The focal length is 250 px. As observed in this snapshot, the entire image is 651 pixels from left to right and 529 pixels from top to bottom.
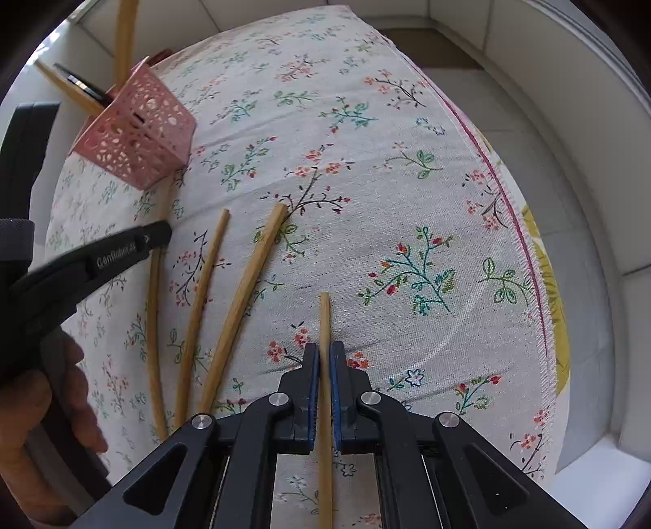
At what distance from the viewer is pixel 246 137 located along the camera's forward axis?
0.549 ft

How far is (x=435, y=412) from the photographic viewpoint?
10.6 cm

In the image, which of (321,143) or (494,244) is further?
(321,143)

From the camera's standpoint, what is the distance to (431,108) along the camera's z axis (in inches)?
5.33

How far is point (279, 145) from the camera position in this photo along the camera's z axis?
6.21 inches

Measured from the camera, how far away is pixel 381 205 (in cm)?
13.2

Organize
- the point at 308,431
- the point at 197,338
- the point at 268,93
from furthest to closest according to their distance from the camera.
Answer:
1. the point at 268,93
2. the point at 197,338
3. the point at 308,431

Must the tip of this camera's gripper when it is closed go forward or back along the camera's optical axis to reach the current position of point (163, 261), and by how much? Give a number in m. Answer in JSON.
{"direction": "forward", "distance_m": 0.033}

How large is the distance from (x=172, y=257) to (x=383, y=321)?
15.3cm

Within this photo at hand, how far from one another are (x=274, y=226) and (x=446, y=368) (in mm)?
121

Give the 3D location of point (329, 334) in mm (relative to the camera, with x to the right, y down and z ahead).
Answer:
(1, 24, 124)

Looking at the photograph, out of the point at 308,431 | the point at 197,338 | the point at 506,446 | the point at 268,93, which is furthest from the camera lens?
the point at 268,93

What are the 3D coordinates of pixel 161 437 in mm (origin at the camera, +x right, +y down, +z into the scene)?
(-125, 114, 133)

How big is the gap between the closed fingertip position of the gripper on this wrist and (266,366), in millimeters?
35

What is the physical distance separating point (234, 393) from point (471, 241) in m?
0.158

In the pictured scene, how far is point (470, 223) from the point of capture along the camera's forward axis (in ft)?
0.385

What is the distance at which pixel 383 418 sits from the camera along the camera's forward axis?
0.216ft

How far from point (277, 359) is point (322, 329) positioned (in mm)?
30

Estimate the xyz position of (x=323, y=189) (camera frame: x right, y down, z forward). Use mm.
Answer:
(-2, -58, 142)

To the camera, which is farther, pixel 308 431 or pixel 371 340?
pixel 371 340

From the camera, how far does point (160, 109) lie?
0.441ft

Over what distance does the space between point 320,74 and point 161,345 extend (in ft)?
0.849

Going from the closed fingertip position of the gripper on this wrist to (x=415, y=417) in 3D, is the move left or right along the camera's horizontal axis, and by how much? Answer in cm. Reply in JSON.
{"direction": "right", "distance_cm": 2.7}

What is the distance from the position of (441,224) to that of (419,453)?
11.1 cm

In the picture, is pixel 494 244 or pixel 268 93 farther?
pixel 268 93

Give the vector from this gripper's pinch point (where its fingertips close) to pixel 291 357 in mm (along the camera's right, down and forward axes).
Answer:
(-20, 1, -2)

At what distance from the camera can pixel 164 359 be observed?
0.146m
